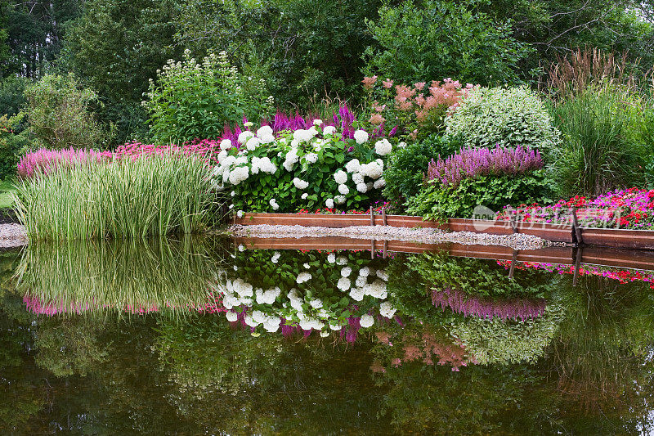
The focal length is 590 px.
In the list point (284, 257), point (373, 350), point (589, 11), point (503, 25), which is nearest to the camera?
point (373, 350)

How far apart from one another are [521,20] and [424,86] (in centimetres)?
560

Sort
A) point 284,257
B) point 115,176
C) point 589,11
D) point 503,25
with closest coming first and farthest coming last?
point 284,257 → point 115,176 → point 503,25 → point 589,11

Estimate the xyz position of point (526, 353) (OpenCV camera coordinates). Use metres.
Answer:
(1.08, 0.74, 3.17)

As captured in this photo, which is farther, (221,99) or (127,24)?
(127,24)

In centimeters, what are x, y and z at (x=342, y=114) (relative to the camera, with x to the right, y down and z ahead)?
(25, -170, 957)

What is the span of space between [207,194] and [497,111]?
4.33 meters

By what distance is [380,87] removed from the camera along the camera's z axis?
1096 cm

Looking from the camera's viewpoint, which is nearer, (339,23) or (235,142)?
(235,142)

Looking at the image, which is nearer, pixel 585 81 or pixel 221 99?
pixel 585 81

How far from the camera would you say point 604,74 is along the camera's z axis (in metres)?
8.15

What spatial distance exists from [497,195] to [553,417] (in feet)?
17.6

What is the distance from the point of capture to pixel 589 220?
6895mm

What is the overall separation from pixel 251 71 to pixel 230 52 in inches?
88.3

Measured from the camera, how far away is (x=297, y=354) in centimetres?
322

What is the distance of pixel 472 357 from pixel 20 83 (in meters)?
27.3

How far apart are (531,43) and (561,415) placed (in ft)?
39.6

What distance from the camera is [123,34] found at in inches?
913

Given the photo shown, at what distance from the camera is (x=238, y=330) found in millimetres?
3758

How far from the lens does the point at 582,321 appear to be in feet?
12.4

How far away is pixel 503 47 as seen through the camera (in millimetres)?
10820

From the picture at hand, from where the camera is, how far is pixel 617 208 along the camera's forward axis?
264 inches

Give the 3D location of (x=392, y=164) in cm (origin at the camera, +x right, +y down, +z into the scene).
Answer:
(92, -76, 820)
